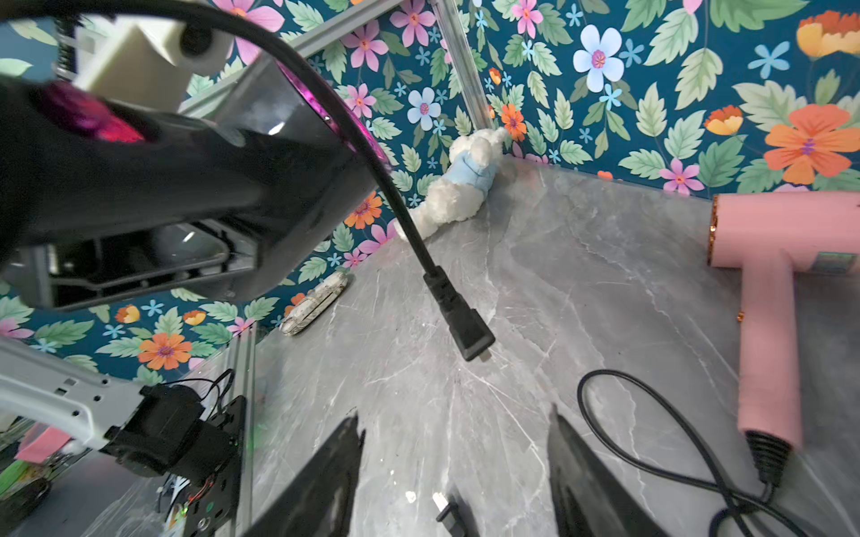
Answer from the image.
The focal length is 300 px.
- the glossy pink plastic hair dryer at pixel (780, 233) left or right of hand: Right.
